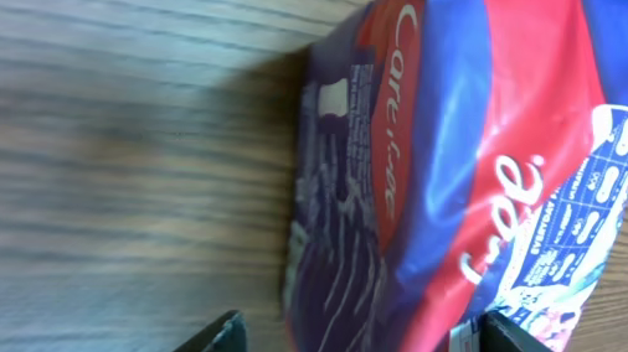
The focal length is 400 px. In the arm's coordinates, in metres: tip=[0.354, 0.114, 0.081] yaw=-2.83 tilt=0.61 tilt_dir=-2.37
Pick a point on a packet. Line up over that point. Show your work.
Packet: pixel (490, 81)
Where the gripper would land: (360, 334)
Error right in the image ≈ 0.016 m
Error up in the image ≈ 0.058 m
Image right, in the arm's axes = (cos(yaw), sin(yaw)) = (cos(-2.83), sin(-2.83)) = (-0.952, -0.307)
Image up, in the arm's axes = (-sin(yaw), cos(yaw)) = (0.307, -0.952)
Move = error right * image right + error up * image up = 0.016 * (-0.952, -0.307) + 0.058 * (0.307, -0.952) = (0.003, -0.060) m
New position = tip + move = (0.354, 0.114) + (0.003, -0.060) = (0.357, 0.054) m
Distance to move = sqrt(0.003^2 + (-0.060)^2) = 0.060 m
Lined up before the move (within 0.02 m)? 0.060 >= 0.02, so no
